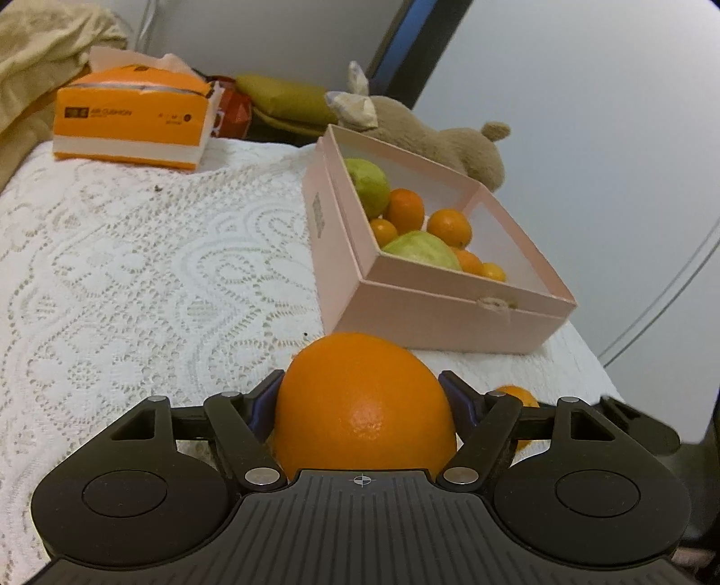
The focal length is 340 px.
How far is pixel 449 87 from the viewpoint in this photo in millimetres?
761

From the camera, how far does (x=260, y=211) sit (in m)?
0.26

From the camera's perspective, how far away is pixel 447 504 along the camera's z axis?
2.06 inches

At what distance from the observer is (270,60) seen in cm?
136.3

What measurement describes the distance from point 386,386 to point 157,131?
0.27m

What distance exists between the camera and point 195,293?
176 mm

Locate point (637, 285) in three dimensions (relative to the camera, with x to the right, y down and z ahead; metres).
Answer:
(0.489, -0.021, 0.446)

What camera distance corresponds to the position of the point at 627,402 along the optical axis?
45.6 centimetres

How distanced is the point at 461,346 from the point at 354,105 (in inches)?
9.90

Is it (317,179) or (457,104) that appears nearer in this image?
(317,179)

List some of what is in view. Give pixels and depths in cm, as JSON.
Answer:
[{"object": "large orange", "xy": [365, 401], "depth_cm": 10.6}, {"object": "pink cardboard box", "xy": [432, 311], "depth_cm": 19.2}, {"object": "orange tissue pack", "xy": [131, 119], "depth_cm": 20.1}]

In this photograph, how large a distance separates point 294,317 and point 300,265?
48 mm

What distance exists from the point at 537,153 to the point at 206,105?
2.089ft

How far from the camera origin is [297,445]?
104mm

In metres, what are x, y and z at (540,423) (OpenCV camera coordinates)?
(0.053, 0.037, 0.085)

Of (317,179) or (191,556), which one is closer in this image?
(191,556)

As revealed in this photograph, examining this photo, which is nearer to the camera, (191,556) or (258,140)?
(191,556)

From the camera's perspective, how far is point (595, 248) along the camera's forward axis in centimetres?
51.3
